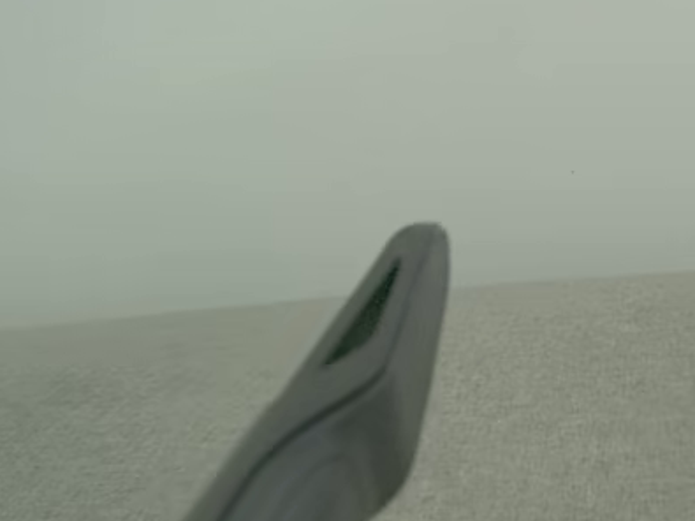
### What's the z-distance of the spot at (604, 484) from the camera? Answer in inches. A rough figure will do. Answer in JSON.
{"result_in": 13}

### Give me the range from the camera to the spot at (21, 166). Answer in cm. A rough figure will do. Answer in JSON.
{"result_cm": 82}

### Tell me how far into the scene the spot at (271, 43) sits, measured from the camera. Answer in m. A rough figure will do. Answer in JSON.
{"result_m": 0.68}

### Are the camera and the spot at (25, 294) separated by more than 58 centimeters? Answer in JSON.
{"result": true}

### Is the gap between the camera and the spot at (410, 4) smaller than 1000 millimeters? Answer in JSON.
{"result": true}

